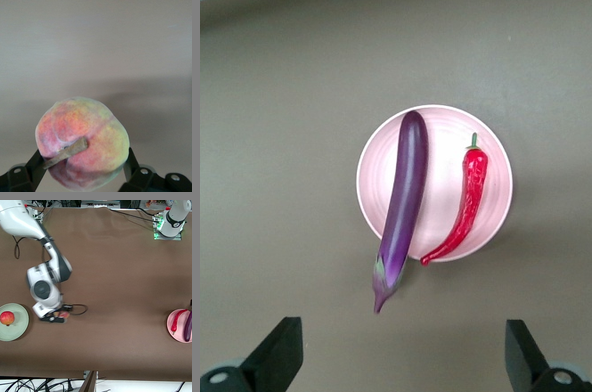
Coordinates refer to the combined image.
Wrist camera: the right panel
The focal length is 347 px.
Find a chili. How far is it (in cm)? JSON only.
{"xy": [467, 206], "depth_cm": 42.7}
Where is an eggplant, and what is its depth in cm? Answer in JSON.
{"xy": [404, 206], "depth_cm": 41.9}
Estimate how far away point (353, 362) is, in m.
0.513
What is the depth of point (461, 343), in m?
0.481
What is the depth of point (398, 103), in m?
0.449
